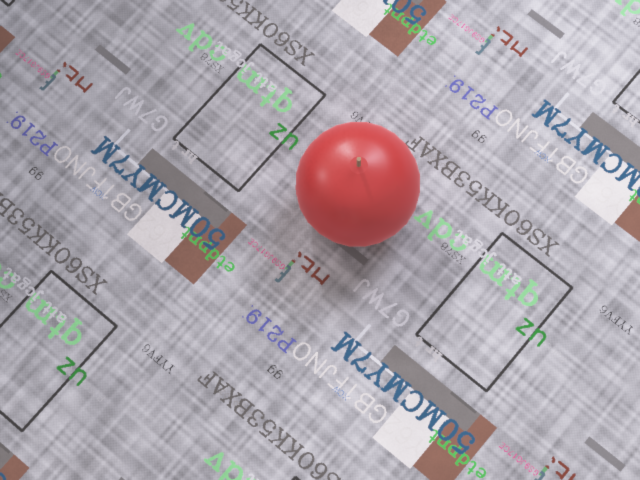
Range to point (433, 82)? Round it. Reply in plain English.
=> Depth: 39 in.
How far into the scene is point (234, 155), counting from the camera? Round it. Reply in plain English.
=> The depth is 39 in.
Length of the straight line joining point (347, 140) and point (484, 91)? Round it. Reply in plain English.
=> Looks like 5 in.
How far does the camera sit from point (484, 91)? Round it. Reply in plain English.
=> It's about 39 in away.
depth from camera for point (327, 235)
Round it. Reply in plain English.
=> 37 in.
